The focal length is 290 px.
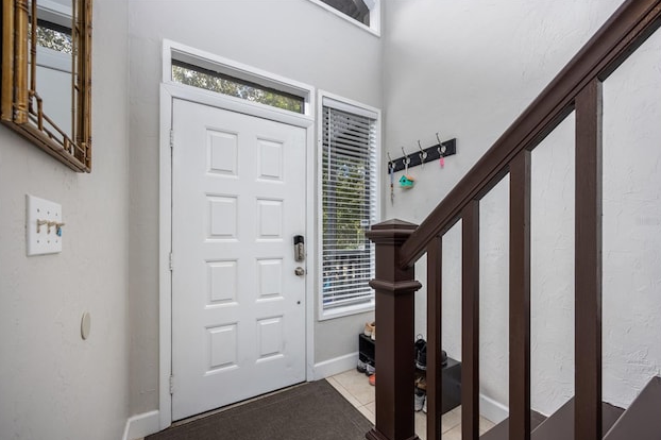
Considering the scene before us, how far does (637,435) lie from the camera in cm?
87

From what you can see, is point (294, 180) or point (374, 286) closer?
point (374, 286)

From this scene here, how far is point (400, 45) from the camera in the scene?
2569mm

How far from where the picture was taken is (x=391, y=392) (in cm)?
85

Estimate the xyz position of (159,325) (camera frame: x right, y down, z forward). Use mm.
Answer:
(-1031, 641, 1742)

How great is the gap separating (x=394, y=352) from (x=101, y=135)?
1354 mm

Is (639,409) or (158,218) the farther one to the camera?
(158,218)

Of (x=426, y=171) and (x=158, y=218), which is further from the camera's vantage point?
(x=426, y=171)

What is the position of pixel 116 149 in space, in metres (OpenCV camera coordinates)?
(-1.02, -0.34, 1.38)

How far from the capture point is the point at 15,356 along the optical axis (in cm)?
54

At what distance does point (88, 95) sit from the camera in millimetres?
913

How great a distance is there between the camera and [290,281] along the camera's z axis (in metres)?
2.21

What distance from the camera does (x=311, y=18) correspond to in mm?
2360

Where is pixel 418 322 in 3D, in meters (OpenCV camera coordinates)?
(0.74, 0.87, 2.40)

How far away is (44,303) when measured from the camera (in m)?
0.66

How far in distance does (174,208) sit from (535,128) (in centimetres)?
187

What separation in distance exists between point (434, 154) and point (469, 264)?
1.68 meters

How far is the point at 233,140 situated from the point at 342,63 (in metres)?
1.26

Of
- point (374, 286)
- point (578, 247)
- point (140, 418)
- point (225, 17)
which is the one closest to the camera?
point (578, 247)

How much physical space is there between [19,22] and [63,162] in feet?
1.17

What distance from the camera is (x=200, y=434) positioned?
168cm

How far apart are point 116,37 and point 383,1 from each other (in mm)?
2408

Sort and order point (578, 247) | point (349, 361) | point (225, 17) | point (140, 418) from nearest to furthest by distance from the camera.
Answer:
point (578, 247) < point (140, 418) < point (225, 17) < point (349, 361)
